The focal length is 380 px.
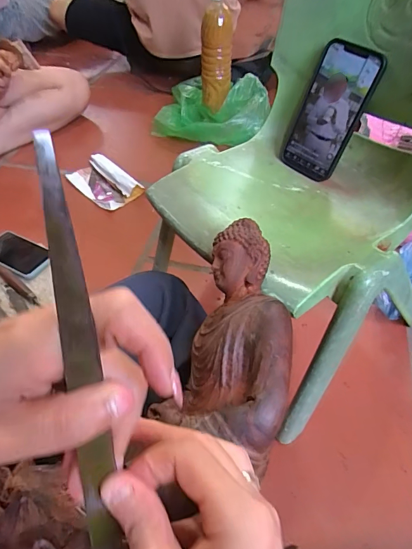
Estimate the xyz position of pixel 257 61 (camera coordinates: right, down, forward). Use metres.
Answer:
(0.166, -0.687, 1.222)

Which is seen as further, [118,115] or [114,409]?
[118,115]

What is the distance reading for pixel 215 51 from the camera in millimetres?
952

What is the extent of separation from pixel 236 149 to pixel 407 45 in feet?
0.774

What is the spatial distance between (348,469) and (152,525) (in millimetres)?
413

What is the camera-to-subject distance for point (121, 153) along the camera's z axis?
3.586 ft

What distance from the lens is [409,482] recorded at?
0.480m

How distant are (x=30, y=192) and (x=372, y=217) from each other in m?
0.783

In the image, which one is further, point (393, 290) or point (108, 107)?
point (108, 107)

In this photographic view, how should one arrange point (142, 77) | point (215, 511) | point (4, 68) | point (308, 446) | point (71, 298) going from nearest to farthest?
point (71, 298)
point (215, 511)
point (308, 446)
point (4, 68)
point (142, 77)

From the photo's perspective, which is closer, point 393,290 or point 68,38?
point 393,290

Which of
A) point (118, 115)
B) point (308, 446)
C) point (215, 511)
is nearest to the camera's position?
point (215, 511)

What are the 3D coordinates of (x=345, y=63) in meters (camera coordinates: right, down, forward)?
(0.172, -0.260, 0.468)

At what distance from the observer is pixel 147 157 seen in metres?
1.081

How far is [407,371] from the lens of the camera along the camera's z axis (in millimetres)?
581

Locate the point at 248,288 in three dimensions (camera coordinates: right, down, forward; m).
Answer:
(0.039, 0.013, 0.345)

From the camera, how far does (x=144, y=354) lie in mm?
143

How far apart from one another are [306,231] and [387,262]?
0.098 m

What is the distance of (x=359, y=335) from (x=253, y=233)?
0.366 m

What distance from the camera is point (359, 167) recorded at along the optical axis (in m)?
0.525

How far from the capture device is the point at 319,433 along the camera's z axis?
0.526 metres

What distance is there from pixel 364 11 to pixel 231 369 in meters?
0.432

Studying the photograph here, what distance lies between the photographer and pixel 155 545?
15.8 centimetres
